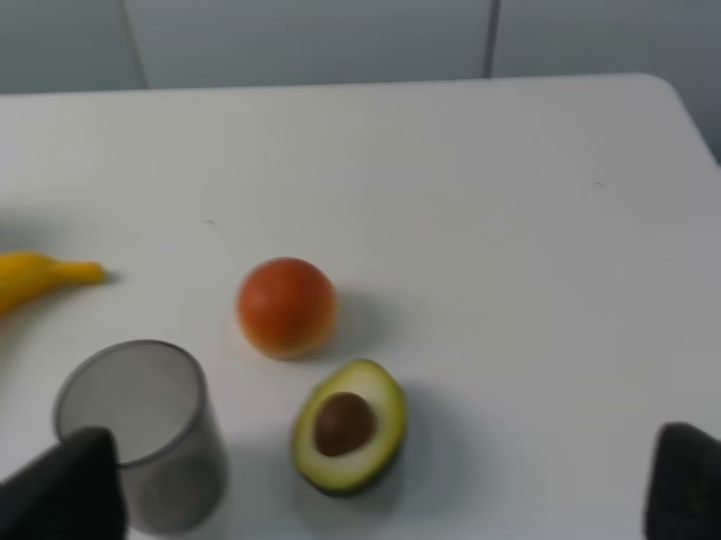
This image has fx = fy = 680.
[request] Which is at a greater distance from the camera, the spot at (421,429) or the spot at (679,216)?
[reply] The spot at (679,216).
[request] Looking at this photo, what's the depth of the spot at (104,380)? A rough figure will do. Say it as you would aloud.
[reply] Thirty-four centimetres.
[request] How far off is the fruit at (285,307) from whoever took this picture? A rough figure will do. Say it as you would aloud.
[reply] Forty-two centimetres.
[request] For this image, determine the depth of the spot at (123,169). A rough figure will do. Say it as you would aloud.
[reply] Fifty-nine centimetres.
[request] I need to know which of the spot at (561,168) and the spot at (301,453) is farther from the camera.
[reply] The spot at (561,168).
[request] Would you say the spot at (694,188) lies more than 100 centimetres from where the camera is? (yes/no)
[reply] No.
